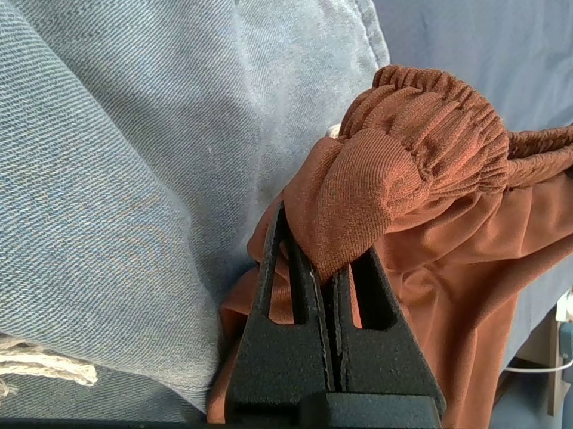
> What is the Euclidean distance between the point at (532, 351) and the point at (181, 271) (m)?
1.367
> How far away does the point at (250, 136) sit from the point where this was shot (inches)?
8.4
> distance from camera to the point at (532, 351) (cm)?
119.8
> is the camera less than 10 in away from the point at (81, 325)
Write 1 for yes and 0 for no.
1
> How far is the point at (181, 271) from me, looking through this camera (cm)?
17.5
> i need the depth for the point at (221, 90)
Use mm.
196
